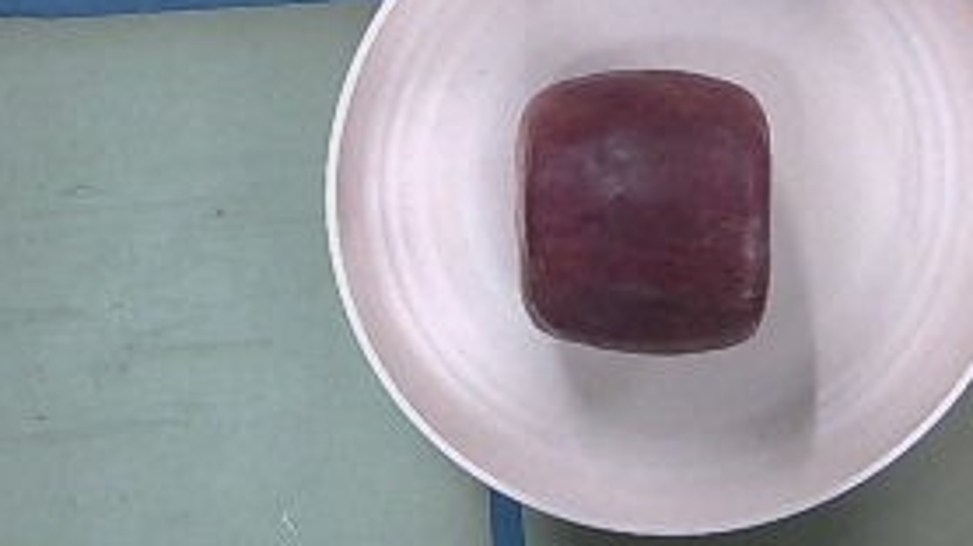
Measured lengthwise in real life, which is shorter, the apple or the plate at pixel (432, 334)?
=> The apple
Could you work out how the apple at pixel (645, 208) must move to reach the plate at pixel (432, 334), in terms of the camera's left/right, up/down and forward/back? Roughly is fine.
=> 6 centimetres left, then 4 centimetres down, then 7 centimetres forward
